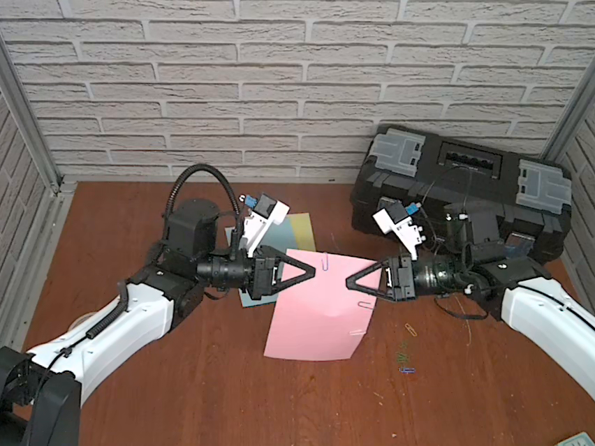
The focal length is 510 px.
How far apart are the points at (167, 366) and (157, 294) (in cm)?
36.9
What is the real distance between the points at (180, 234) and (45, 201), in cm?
74.1
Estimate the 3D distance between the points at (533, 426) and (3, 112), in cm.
117.3
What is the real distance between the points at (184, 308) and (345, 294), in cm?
25.6
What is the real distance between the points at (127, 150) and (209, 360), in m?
0.56
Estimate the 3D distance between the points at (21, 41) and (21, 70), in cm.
7.1
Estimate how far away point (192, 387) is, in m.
0.90
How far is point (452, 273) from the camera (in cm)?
70.4
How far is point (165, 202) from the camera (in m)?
0.65
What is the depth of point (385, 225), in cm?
75.1
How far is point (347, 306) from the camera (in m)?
0.77
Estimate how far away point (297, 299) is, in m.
0.76
